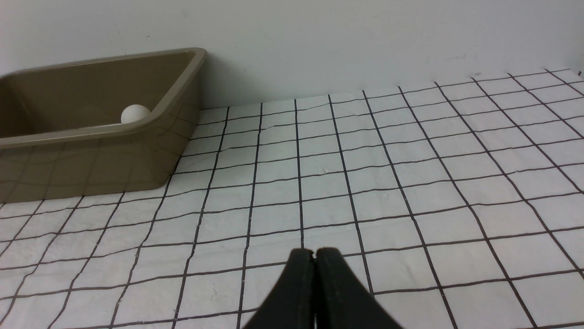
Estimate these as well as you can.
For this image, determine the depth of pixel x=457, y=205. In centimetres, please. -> Roughly 36.5 cm.
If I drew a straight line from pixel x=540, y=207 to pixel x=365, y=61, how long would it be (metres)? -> Roughly 0.306 m.
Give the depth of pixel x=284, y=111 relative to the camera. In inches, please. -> Roughly 22.5 in.
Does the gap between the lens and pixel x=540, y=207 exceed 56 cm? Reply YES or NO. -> NO.
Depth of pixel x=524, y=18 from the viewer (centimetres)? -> Roughly 53.2 cm.
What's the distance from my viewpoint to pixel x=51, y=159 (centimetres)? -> Roughly 41.7 cm.
